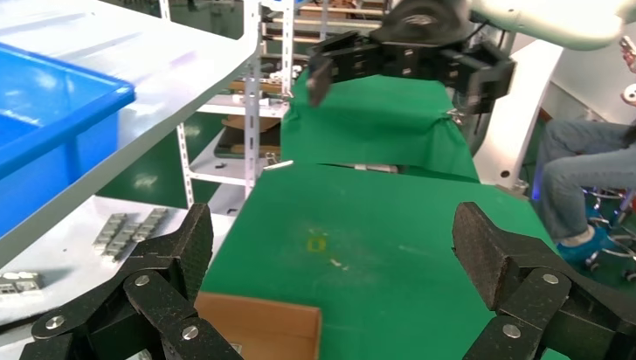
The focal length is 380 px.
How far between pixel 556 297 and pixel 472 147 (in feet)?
6.464

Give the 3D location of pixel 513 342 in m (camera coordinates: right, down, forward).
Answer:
(0.041, 0.034, 0.080)

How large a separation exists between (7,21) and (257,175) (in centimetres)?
51.0

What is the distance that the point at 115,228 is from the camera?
81.8cm

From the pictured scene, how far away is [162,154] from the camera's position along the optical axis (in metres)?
2.414

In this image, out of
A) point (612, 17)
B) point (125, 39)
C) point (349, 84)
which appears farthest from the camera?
point (349, 84)

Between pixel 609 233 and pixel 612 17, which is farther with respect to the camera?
pixel 609 233

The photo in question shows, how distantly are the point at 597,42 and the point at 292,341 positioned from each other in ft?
1.859

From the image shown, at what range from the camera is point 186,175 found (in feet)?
5.750

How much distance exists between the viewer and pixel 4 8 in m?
0.622

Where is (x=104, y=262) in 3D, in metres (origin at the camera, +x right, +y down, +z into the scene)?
(-0.435, 0.168, 0.752)

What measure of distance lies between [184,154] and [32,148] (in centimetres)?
153.7

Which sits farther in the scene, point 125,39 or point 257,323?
point 125,39

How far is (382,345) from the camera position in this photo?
1.687 feet

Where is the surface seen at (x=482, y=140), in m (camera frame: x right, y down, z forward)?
(0.805, -0.194, 1.889)

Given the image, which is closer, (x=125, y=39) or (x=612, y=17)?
(x=612, y=17)

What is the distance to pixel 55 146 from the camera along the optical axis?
0.262 meters

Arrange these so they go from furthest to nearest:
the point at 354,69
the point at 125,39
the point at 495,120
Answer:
the point at 495,120
the point at 125,39
the point at 354,69

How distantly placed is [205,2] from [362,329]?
18.908 ft

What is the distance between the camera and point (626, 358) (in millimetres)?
89

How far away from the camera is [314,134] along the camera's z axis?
1415mm

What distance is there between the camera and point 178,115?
0.459 metres

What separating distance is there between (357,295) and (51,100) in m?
0.467
